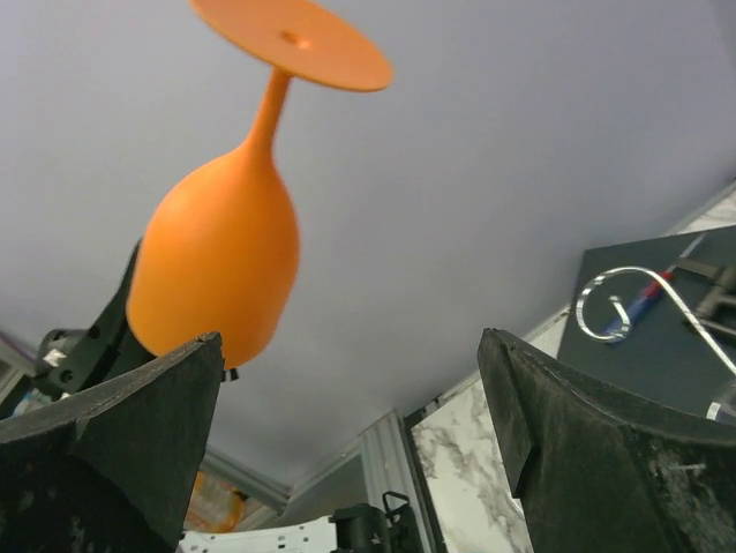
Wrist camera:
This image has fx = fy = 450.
camera range to the surface at (524,42):
58.7 centimeters
Distance (the surface at (388,197), the surface at (624,343)):
37.3 centimeters
the surface at (662,170) distance from lens:
69.5 centimeters
